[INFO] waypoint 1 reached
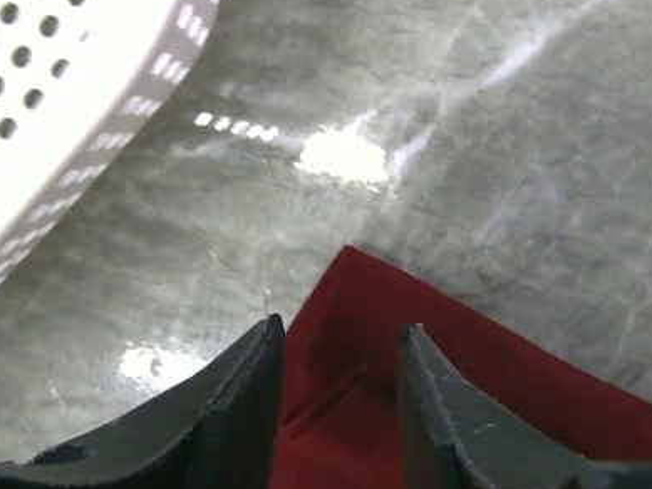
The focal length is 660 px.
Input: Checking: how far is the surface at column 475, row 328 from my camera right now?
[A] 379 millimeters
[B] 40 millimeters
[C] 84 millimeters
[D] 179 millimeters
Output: D
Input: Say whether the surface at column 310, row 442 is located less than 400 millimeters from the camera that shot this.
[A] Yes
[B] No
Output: A
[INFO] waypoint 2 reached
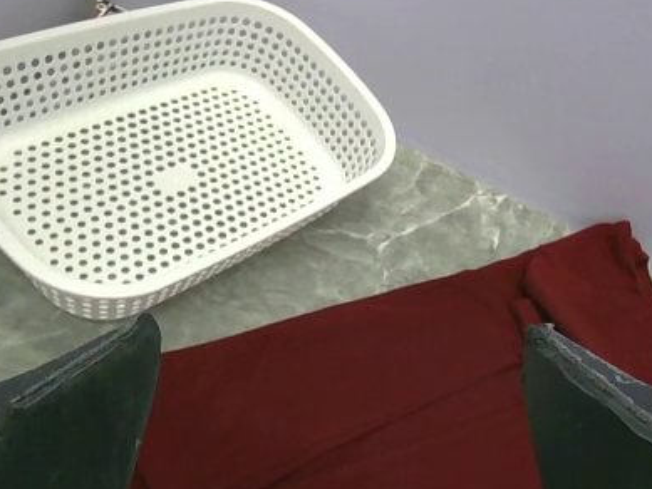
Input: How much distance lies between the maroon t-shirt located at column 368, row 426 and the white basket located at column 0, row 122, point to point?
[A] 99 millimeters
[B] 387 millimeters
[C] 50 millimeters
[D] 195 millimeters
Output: B
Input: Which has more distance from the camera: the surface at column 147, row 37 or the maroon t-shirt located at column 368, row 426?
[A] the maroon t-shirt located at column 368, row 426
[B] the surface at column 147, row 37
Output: B
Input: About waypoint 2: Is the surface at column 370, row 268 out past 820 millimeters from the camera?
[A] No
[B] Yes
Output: A
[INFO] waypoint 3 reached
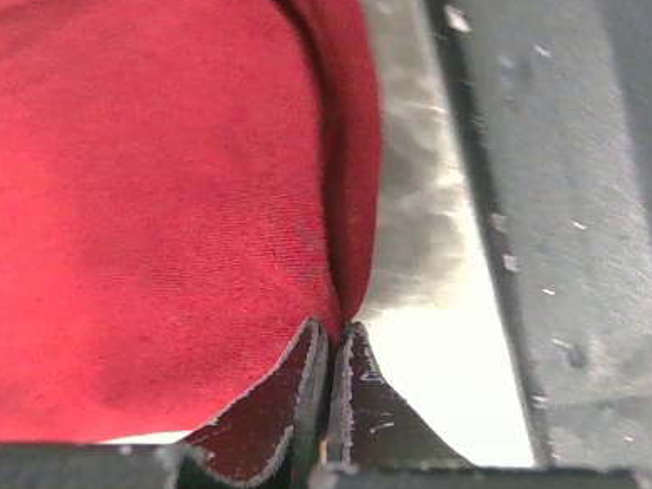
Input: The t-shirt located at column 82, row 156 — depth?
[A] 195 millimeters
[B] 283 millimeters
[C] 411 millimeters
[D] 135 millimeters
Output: A
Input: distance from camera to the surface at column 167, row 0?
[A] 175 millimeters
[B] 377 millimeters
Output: A
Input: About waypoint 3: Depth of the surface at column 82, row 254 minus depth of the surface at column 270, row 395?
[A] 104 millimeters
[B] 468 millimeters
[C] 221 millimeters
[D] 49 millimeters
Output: A
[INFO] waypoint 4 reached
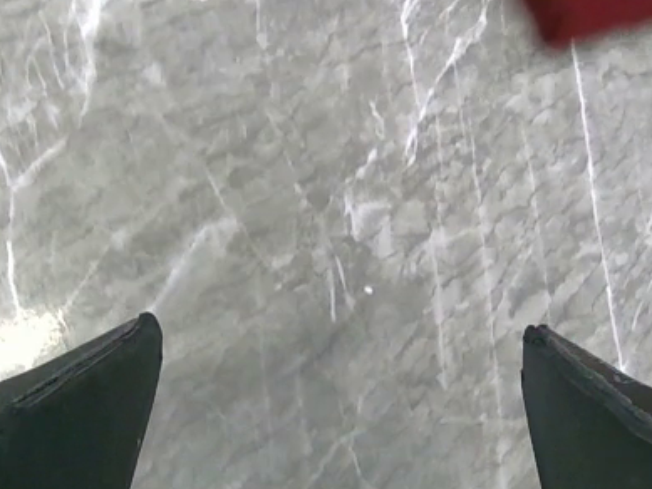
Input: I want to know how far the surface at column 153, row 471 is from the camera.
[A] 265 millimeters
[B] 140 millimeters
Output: A
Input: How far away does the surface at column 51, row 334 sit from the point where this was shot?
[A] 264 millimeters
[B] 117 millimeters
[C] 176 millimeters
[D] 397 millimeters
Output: A
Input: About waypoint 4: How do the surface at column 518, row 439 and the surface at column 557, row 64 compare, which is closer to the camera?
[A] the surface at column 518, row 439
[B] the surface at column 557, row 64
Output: A
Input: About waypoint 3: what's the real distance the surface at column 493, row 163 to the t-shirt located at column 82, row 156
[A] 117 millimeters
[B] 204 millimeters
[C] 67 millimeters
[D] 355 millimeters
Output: A
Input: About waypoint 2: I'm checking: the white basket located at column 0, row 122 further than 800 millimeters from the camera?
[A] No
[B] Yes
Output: A
